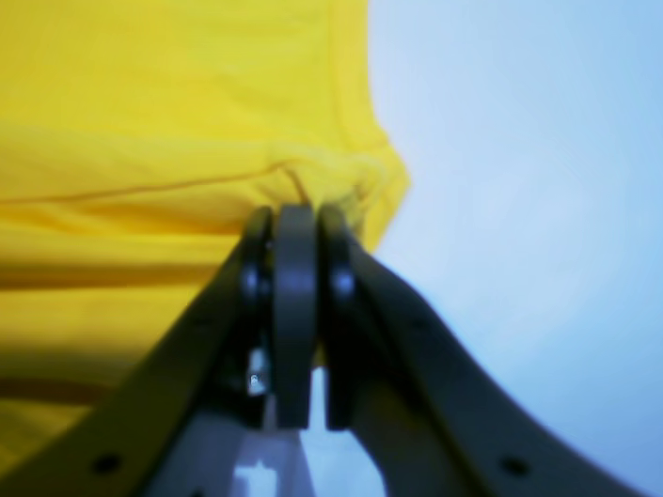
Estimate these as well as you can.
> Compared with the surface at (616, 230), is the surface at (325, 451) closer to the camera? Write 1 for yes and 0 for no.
1
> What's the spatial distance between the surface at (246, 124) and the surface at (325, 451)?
About 13.3 cm
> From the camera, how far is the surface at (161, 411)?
About 6.2 cm
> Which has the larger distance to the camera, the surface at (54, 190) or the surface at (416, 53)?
The surface at (416, 53)
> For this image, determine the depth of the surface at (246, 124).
About 20.7 cm
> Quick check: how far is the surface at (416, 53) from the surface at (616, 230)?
About 11.8 cm
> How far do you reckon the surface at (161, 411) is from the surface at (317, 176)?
About 14.8 cm
